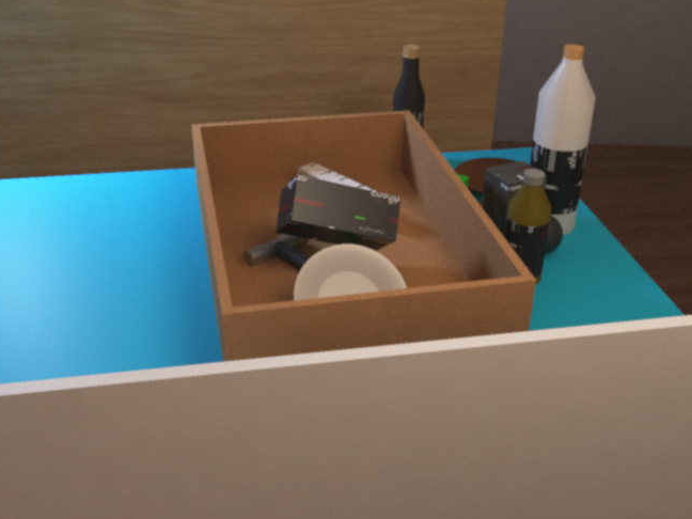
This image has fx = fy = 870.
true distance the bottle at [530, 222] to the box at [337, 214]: 0.3 m
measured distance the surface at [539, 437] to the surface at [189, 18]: 1.1 m
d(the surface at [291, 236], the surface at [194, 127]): 0.3 m
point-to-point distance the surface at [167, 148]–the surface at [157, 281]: 0.7 m
